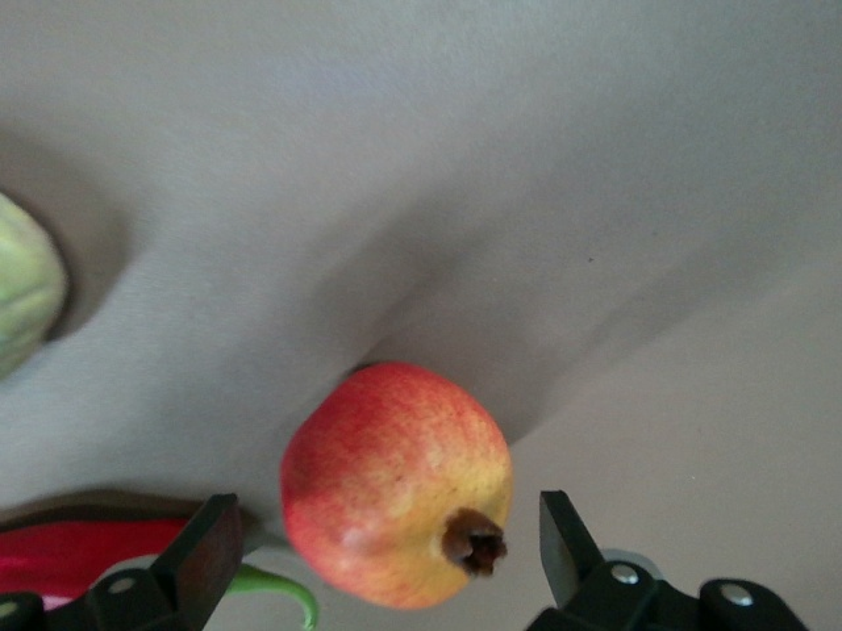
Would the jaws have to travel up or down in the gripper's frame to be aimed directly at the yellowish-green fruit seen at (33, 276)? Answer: It's up.
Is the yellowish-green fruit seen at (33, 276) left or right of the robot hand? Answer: That's left.
